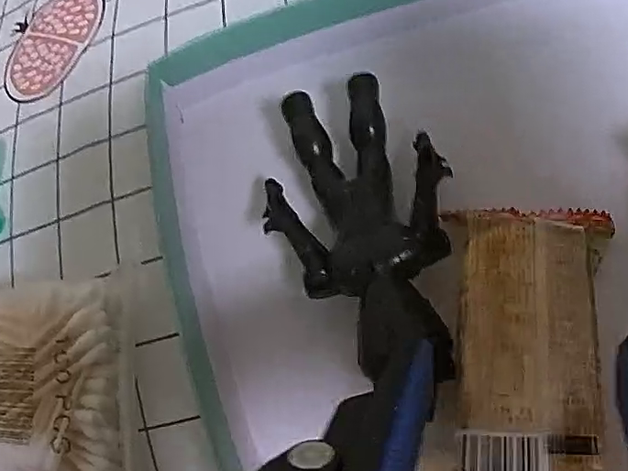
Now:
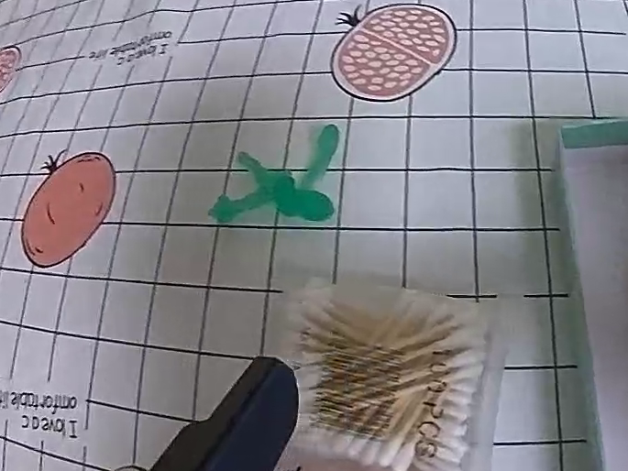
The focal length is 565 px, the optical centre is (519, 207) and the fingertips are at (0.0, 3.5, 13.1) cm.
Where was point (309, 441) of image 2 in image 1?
out of view
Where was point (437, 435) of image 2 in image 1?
[72, 427]
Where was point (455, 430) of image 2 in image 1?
[95, 419]
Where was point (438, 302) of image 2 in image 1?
[67, 288]
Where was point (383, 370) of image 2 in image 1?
[24, 371]
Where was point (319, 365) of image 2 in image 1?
out of view
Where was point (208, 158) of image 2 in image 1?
out of view
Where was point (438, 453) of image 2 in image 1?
[83, 445]
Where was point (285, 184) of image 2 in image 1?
out of view
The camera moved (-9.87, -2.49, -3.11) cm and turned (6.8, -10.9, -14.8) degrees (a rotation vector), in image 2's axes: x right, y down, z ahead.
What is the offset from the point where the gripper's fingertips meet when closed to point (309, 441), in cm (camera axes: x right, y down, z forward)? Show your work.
Same point in image 1: out of view, so can't triangulate
Depth by eye ≈ 15.4 cm
Right of the camera ≈ -6.4 cm
Down from the camera ≈ 7.2 cm
Offset = (right, down, depth) - fingertips = (-6.4, 7.2, 15.4) - (0.0, 3.5, 13.1) = (-6.4, 3.7, 2.3) cm
Between the fingers? no
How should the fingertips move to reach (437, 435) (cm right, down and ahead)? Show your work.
Same point in image 1: (72, 427)
Lens distortion: too large to triangulate
Depth by eye ≈ 17.6 cm
Right of the camera ≈ -2.7 cm
Down from the camera ≈ 7.6 cm
Offset = (right, down, depth) - fingertips = (-2.7, 7.6, 17.6) - (0.0, 3.5, 13.1) = (-2.7, 4.1, 4.5) cm
Between the fingers? no
